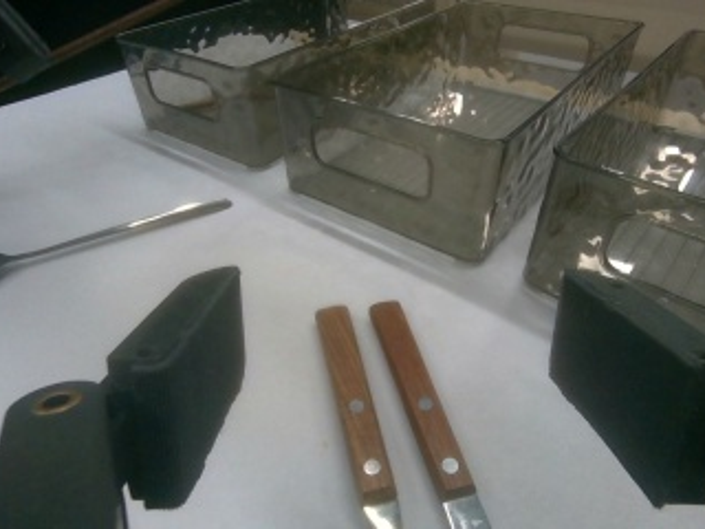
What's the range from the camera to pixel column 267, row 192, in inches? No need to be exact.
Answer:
13 in
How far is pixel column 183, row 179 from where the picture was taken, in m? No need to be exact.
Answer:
0.36 m
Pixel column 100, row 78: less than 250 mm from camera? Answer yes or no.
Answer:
no
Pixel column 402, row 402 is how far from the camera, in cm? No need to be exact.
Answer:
21 cm
